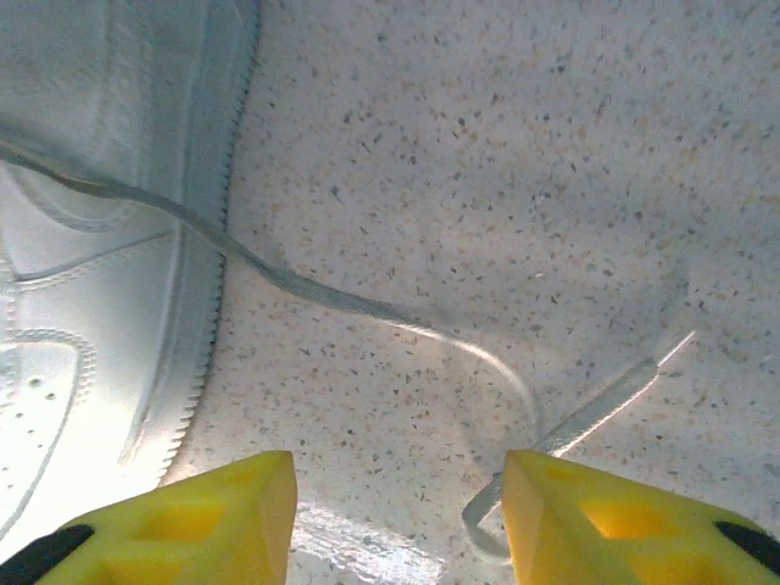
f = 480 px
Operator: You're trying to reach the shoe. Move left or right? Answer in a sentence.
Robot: With respect to the fingers, the shoe is located on the left.
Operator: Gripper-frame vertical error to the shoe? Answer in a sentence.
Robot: To bring the jaws onto the shoe vertically in the wrist view, the gripper should travel 6.6 centimetres up.
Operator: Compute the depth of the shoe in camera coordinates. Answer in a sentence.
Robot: The shoe has a depth from the camera of 14.9 centimetres.
